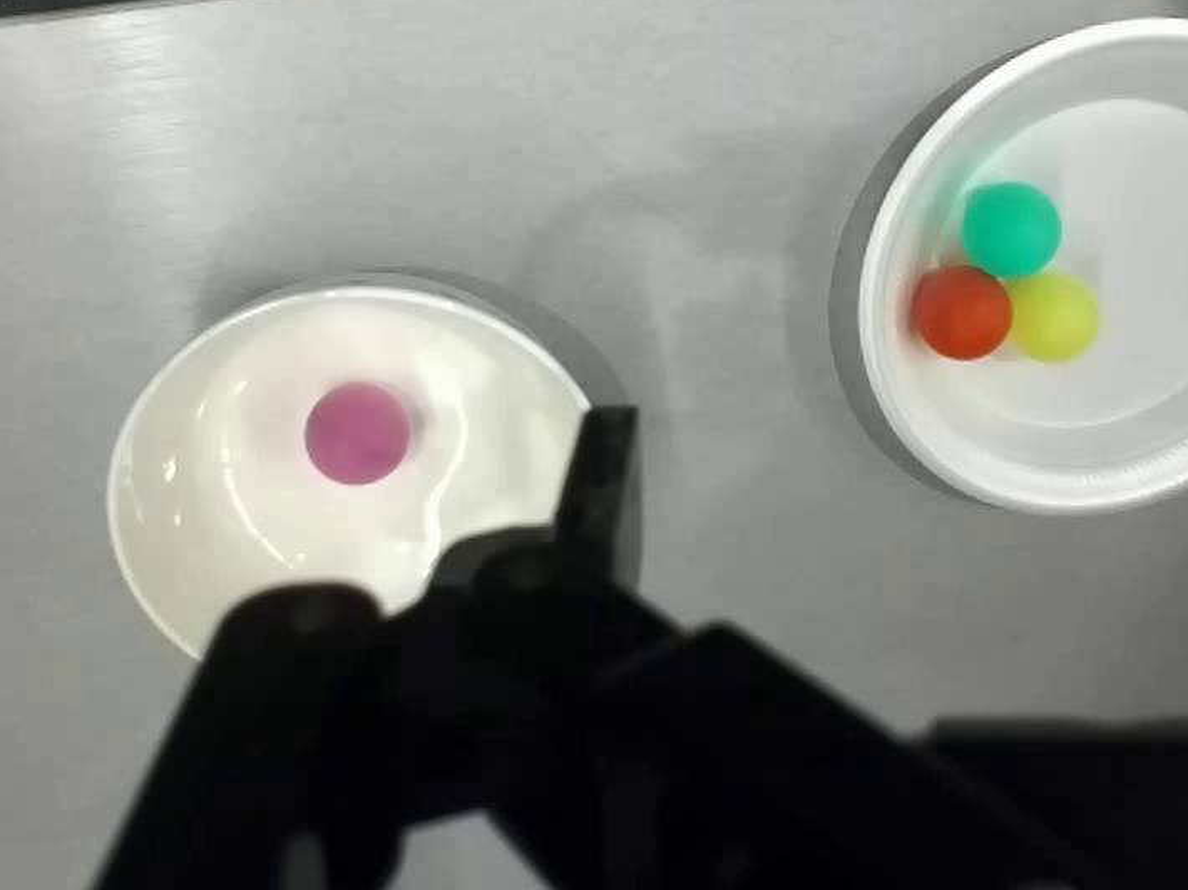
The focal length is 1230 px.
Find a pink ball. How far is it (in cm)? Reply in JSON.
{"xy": [358, 432], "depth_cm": 47.1}
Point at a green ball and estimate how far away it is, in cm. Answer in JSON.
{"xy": [1013, 230], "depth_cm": 49.4}
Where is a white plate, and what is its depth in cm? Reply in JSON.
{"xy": [1168, 263], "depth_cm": 54.0}
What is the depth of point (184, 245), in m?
0.472
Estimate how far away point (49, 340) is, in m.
0.478
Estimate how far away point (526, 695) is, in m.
0.106
